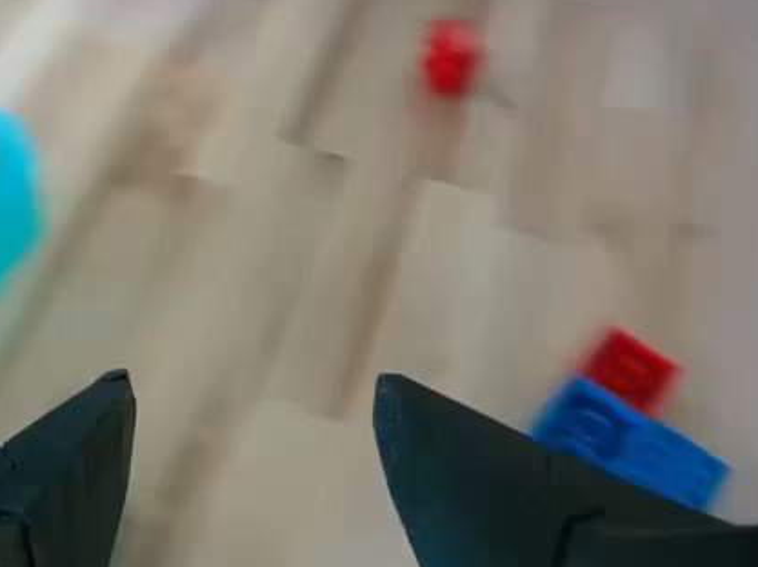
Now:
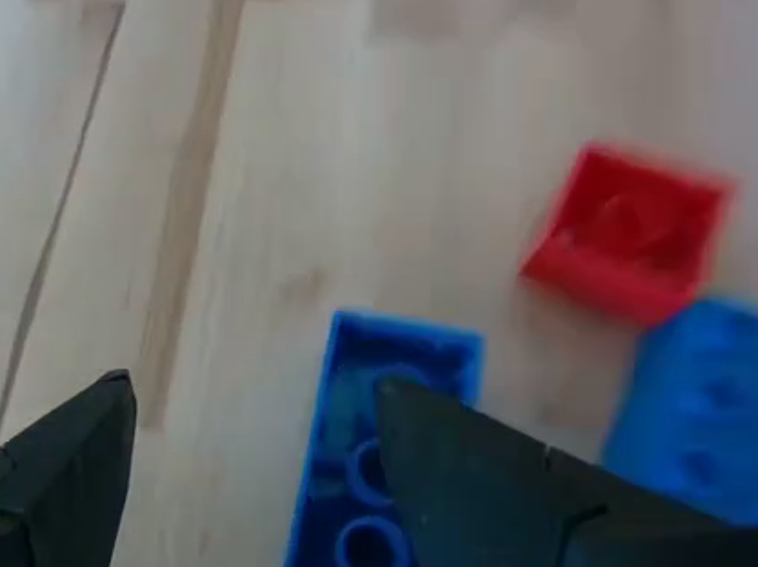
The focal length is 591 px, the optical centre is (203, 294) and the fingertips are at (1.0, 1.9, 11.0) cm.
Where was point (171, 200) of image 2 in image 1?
[361, 296]
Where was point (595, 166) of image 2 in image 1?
[614, 339]
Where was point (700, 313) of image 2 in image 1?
[648, 426]
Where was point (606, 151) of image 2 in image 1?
[622, 333]
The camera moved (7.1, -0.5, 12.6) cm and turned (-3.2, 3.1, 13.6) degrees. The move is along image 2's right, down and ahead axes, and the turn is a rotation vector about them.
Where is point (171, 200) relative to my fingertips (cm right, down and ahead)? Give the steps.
Same point in image 1: (361, 296)
Lens distortion: small
Without the rotation = (361, 296) rotated by (3.2, -3.1, -13.6) degrees = (320, 230)
Parallax in x = 320 - 171 = 149 px
Pixels from centre = 320 - 203 = 117 px
Depth = (focal length · move right - pixels from centre · move ahead) / parallax = (591 · 7.1 - 117 · 12.6) / 149 = (4196.1 - 1474.2) / 149 = 2721.9 / 149 = 18.3 cm
Right of the camera = (x - centre x) · depth / focal length = (171 - 203) · 18.3 / 591 = -1.0 cm
Down from the camera = (y - centre y) · depth / focal length = (200 - 294) · 18.3 / 591 = -2.9 cm
Offset = (right, down, depth) - fingertips = (-1.0, -2.9, 18.3) - (1.0, 1.9, 11.0) = (-2.0, -4.8, 7.3) cm
Would the fingertips close on that exact spot? no
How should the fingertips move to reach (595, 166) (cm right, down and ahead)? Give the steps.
Same point in image 1: (614, 339)
Lens distortion: small
Without the rotation = (614, 339) rotated by (3.2, -3.1, -13.6) degrees = (564, 214)
Parallax in y = 214 - 166 = 48 px
Pixels from centre = 214 - 294 = -80 px
Depth = (focal length · move down - pixels from centre · move ahead) / parallax = (591 · (-0.5) - (-80) · 12.6) / 48 = (-295.5 - (-1008)) / 48 = 712.5 / 48 = 14.8 cm
Right of the camera = (x - centre x) · depth / focal length = (595 - 203) · 14.8 / 591 = 9.8 cm
Down from the camera = (y - centre y) · depth / focal length = (166 - 294) · 14.8 / 591 = -3.2 cm
Offset = (right, down, depth) - fingertips = (9.8, -3.2, 14.8) - (1.0, 1.9, 11.0) = (8.8, -5.1, 3.8) cm
Would the fingertips close on that exact spot? no
